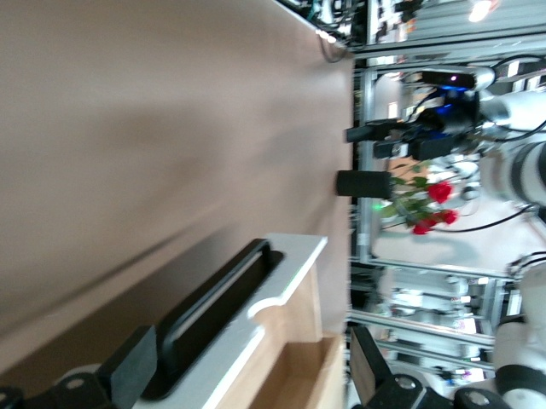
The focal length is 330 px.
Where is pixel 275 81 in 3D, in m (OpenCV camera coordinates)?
(-0.001, -0.257, 0.667)

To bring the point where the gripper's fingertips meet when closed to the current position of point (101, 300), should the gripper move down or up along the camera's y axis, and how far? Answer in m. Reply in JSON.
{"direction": "down", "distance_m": 0.031}

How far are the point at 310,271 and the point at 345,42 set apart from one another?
3.258 feet

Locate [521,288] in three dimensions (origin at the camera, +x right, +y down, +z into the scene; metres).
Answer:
(0.441, 0.144, 0.587)

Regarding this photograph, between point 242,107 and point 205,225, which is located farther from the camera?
point 242,107

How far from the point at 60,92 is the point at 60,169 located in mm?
66

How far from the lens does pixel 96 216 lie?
1.051ft

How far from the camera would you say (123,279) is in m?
0.355

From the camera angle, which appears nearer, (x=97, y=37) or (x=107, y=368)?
(x=107, y=368)

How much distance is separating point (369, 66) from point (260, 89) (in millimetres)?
1265

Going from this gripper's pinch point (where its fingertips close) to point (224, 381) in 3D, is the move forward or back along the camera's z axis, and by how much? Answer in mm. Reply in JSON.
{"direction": "forward", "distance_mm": 56}

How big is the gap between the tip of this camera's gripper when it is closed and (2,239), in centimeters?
21.8

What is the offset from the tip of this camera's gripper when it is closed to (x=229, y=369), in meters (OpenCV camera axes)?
(-0.022, 0.050, 0.064)

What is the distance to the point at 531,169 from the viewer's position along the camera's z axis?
0.510m

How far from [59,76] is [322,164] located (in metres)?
0.815

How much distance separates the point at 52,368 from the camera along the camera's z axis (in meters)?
0.291

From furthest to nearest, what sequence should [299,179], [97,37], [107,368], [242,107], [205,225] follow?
1. [299,179]
2. [242,107]
3. [205,225]
4. [97,37]
5. [107,368]

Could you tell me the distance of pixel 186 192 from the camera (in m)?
0.440

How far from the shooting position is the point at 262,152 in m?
0.639

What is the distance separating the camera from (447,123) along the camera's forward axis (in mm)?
534

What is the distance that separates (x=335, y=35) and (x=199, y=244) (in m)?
0.865

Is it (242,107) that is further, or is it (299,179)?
(299,179)

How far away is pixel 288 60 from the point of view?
72.2cm

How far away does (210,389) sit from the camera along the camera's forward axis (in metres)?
0.213

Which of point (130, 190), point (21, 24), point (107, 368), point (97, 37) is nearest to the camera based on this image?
point (107, 368)

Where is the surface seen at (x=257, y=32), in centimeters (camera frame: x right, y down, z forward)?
(-3.3, -31.3, 58.5)

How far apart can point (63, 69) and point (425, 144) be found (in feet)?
1.599
